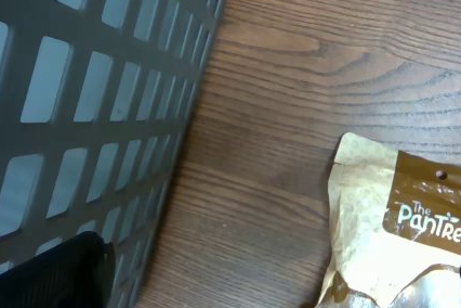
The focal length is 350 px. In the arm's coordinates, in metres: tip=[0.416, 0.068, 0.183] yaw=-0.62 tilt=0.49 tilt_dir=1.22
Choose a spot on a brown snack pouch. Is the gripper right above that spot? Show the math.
Brown snack pouch: pixel (412, 204)
Where the gripper would land: (307, 175)
Error right in the image ≈ 0.075 m
Error up in the image ≈ -0.015 m
Image right, in the arm's axes = (cos(yaw), sin(yaw)) = (cos(-0.62), sin(-0.62)) = (0.814, -0.581)
Image up, in the arm's axes = (-sin(yaw), cos(yaw)) = (0.581, 0.814)
Move = error right × image right + error up × image up = 0.075 × (0.814, -0.581) + (-0.015) × (0.581, 0.814) = (0.052, -0.056) m
Goal = tip + move = (0.416, 0.068) + (0.052, -0.056) = (0.468, 0.012) m
Distance to move = √(0.052² + (-0.056)²) = 0.076 m
Lined up (within 0.02 m)? 0.076 ≥ 0.02, so no
